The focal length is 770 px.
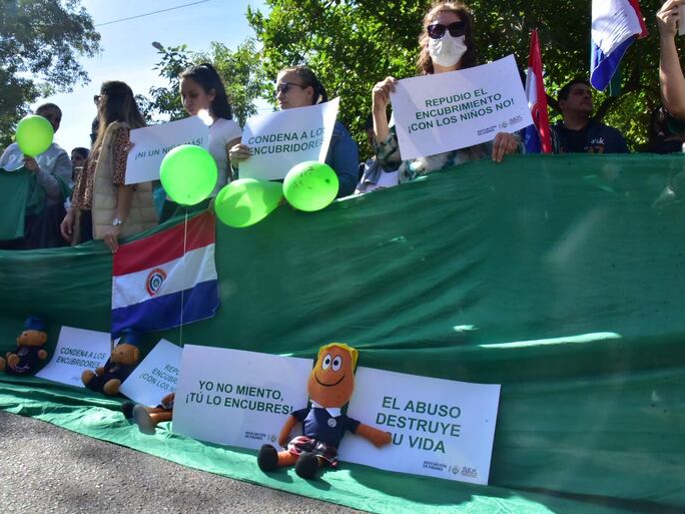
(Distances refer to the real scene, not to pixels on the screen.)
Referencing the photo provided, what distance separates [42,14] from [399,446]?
84.4 feet

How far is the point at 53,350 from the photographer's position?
5.16 m

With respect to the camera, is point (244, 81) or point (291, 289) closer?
point (291, 289)

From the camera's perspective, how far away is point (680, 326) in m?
3.02

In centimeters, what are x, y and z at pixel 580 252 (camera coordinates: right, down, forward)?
(100, -2, 326)

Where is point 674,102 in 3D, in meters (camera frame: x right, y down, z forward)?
(1.43, -0.67, 3.34)

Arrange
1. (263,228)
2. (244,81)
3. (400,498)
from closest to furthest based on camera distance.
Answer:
(400,498), (263,228), (244,81)

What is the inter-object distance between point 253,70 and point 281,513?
20.9 metres

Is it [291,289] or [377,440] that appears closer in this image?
[377,440]

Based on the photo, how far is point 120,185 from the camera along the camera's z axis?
4.93 metres

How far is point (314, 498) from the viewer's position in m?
2.88

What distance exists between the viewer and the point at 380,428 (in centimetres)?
342

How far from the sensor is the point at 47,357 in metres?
5.09

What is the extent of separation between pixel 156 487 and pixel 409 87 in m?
2.13

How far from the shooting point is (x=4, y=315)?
5419mm

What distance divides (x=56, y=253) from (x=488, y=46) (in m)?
5.26

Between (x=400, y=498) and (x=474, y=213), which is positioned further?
(x=474, y=213)

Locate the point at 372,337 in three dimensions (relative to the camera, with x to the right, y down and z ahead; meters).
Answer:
(0.14, 0.38, 3.68)

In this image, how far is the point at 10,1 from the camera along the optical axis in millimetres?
24434

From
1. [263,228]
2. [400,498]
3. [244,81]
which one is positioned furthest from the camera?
[244,81]

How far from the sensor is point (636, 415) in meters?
3.00

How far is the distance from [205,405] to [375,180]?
1848 millimetres

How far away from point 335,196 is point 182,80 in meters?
1.55
